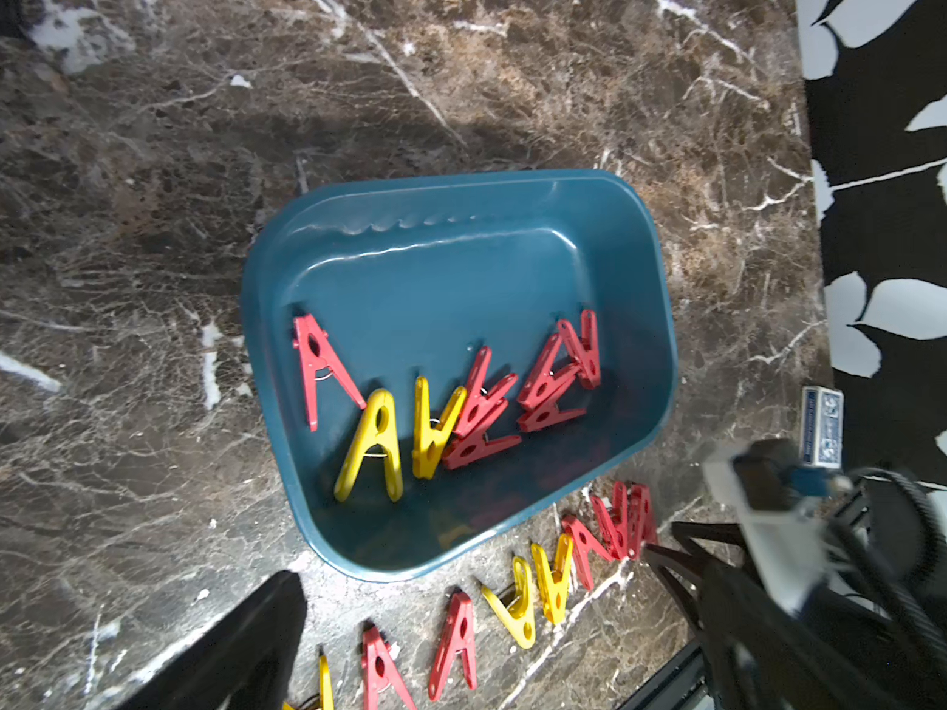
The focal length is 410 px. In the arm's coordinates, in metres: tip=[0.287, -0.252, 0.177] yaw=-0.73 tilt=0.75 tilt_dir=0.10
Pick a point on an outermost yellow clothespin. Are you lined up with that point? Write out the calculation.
Outermost yellow clothespin: at (376, 431)
Where the gripper would land, going straight down: (354, 470)
Error right in the image ≈ 0.012 m
Error up in the image ≈ 0.018 m
Image right, in the arm's axes = (cos(yaw), sin(yaw)) = (cos(-0.73), sin(-0.73)) = (0.745, -0.667)
Image up, in the arm's axes = (-sin(yaw), cos(yaw)) = (0.667, 0.745)
Move = error right * image right + error up * image up = 0.012 * (0.745, -0.667) + 0.018 * (0.667, 0.745) = (0.021, 0.005) m
Goal = tip + move = (0.287, -0.252) + (0.021, 0.005) = (0.308, -0.247) m
Length of the move = sqrt(0.021^2 + 0.005^2) = 0.022 m
Lined up (within 0.02 m)? 0.022 >= 0.02, so no
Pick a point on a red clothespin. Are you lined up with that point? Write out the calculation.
Red clothespin: at (311, 342)
Where the gripper would land, going straight down: (354, 470)
Error right in the image ≈ -0.021 m
Error up in the image ≈ 0.063 m
Image right, in the arm's axes = (cos(yaw), sin(yaw)) = (cos(-0.73), sin(-0.73)) = (0.745, -0.667)
Image up, in the arm's axes = (-sin(yaw), cos(yaw)) = (0.667, 0.745)
Move = error right * image right + error up * image up = -0.021 * (0.745, -0.667) + 0.063 * (0.667, 0.745) = (0.026, 0.061) m
Goal = tip + move = (0.287, -0.252) + (0.026, 0.061) = (0.313, -0.191) m
Length of the move = sqrt(0.026^2 + 0.061^2) = 0.066 m
Lined up (within 0.02 m)? 0.066 >= 0.02, so no
